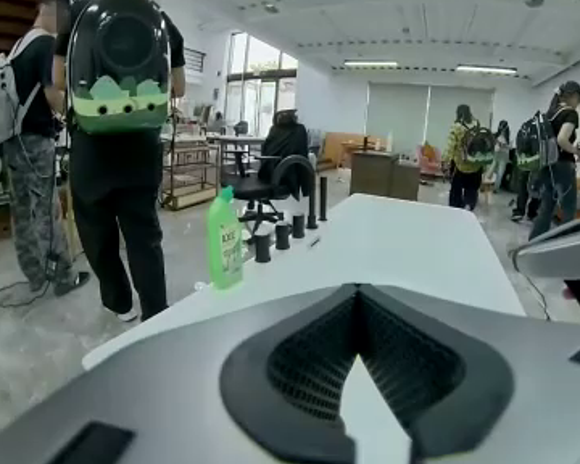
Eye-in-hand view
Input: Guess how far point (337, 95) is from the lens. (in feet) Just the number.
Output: 15.3
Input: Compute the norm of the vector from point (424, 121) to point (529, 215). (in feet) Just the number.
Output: 9.2
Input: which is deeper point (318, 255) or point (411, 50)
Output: point (411, 50)
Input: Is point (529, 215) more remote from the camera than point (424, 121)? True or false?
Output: False.
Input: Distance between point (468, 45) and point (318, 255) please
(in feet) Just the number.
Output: 15.9
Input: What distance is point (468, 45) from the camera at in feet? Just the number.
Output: 8.9
